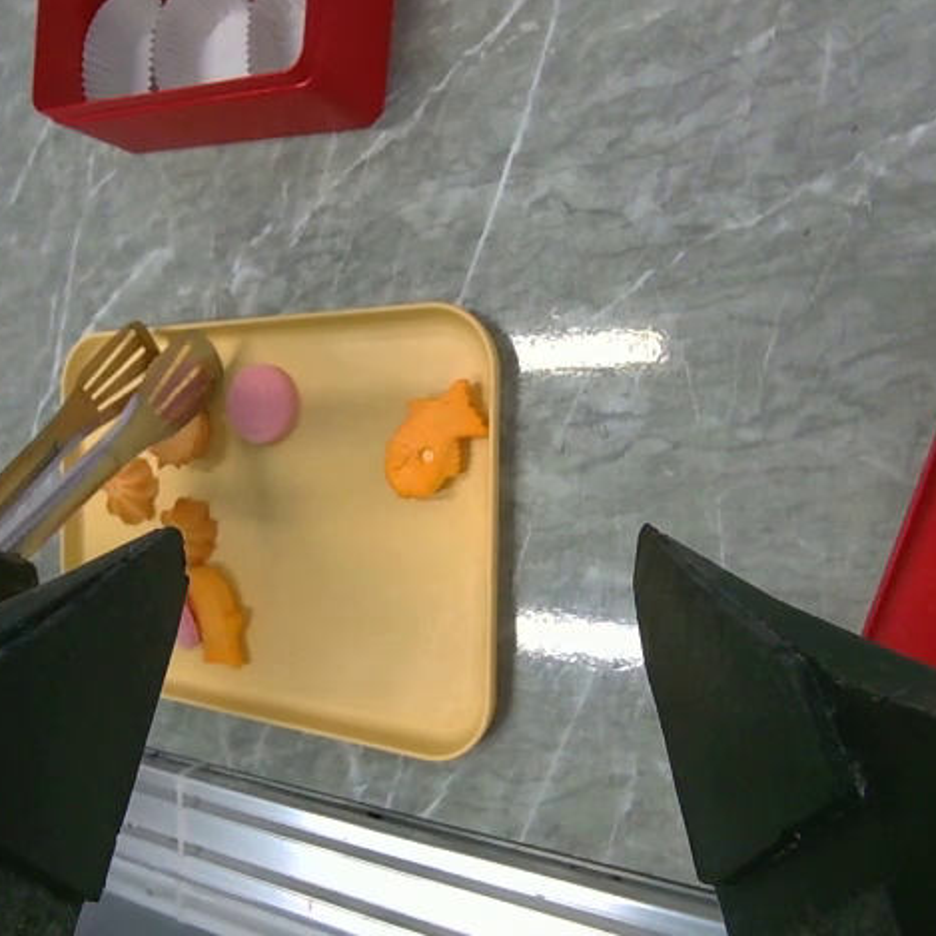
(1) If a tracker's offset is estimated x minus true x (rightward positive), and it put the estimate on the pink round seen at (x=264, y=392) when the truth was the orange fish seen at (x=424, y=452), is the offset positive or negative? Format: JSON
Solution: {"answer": "negative"}
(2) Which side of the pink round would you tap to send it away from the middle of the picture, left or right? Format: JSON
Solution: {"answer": "right"}
